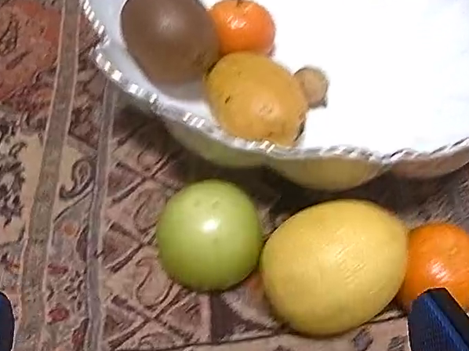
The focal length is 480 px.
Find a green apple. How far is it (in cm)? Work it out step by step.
Position in the image: (208, 234)
Endpoints: (209, 179), (209, 292)
Apparent size = 292 - 179 = 113 px
Physical size: about 4.9 cm
Depth = focal length * physical size / apparent size = 480 * 4.9 / 113 = 20.8 cm
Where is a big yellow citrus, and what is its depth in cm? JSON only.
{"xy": [332, 265], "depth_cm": 17.4}
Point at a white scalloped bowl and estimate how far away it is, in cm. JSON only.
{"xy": [413, 30], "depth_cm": 32.0}
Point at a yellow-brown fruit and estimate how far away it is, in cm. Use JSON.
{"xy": [256, 99], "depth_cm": 24.0}
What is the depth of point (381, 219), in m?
0.18
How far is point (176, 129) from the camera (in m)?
0.21
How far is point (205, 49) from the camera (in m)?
0.26
